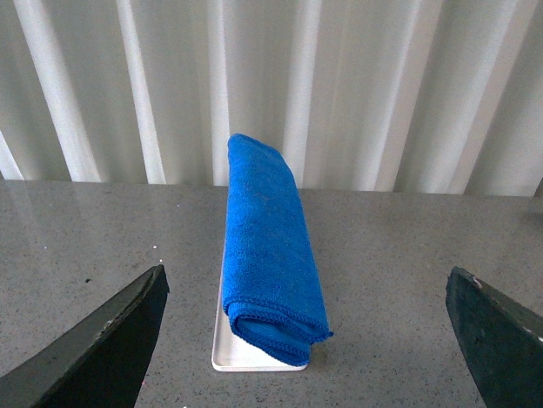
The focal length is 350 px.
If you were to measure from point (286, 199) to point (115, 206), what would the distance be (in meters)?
0.390

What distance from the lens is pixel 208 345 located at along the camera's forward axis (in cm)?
39.7

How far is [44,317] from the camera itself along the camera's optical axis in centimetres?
42.1

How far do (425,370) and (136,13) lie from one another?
2.058 ft

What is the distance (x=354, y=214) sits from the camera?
0.662 m

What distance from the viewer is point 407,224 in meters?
0.640

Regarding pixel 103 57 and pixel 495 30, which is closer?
pixel 495 30

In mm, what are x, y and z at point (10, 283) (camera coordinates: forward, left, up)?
(468, 356, -109)

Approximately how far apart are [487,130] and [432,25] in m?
0.267

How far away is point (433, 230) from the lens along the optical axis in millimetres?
625

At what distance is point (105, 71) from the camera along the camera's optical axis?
0.638m

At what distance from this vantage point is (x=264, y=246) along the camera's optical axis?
1.054 ft

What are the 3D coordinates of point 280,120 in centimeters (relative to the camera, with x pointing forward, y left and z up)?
(67.9, -1.8, 16.2)

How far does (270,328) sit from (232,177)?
0.206m

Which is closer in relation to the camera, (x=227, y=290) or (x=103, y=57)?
(x=227, y=290)

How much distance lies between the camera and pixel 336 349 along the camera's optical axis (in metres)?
0.399

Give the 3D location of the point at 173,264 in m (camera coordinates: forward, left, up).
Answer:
(0.515, 0.146, -0.090)

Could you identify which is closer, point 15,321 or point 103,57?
point 15,321

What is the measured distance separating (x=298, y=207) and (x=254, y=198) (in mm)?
61

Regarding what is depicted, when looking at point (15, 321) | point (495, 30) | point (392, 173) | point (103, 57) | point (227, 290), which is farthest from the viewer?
point (392, 173)

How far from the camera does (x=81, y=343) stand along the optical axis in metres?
0.067

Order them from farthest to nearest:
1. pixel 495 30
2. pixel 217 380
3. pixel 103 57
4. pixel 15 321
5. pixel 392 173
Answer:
1. pixel 392 173
2. pixel 103 57
3. pixel 495 30
4. pixel 15 321
5. pixel 217 380

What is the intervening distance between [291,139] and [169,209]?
27.0cm
